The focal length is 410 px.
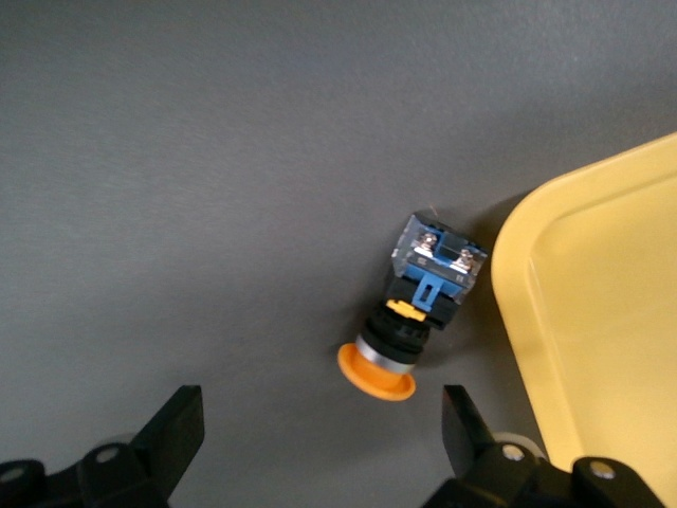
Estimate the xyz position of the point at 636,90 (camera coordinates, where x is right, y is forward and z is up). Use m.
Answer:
(0.129, 0.177, 0.072)

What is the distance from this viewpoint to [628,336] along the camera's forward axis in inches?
7.89

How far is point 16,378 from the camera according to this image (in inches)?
8.82

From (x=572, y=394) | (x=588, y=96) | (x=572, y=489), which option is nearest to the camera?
(x=572, y=489)

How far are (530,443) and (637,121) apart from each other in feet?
0.551

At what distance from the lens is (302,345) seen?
21.2cm

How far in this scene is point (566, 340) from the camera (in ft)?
0.662

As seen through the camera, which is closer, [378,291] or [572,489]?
[572,489]

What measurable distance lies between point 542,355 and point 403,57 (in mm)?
142

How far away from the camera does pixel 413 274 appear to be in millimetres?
172

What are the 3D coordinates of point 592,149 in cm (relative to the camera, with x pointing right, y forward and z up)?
(11.4, 18.3, 4.8)

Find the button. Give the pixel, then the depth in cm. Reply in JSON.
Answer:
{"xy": [417, 307], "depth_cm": 17.3}

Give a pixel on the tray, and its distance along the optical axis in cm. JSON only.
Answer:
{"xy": [603, 318], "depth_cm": 19.9}

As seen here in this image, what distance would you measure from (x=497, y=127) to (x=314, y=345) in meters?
0.137

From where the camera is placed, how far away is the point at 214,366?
0.712ft

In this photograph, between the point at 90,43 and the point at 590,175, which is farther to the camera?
the point at 90,43

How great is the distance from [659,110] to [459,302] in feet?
0.403

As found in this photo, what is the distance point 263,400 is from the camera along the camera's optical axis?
0.724 ft

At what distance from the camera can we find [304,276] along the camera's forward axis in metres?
0.204
